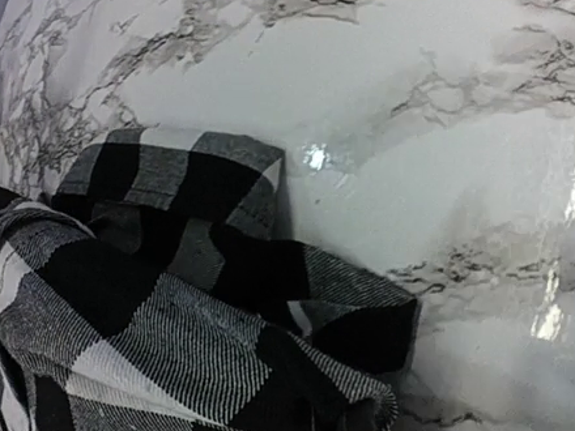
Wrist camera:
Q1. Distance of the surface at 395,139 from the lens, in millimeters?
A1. Somewhere near 143 millimeters.

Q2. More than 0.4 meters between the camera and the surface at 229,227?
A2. Nope

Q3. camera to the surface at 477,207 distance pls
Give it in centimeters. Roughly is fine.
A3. Looks like 12 centimeters.

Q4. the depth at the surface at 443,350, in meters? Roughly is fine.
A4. About 0.13 meters from the camera.

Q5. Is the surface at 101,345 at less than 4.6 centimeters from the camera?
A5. Nope

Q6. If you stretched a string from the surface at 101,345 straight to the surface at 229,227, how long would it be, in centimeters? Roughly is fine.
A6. The distance is about 7 centimeters.

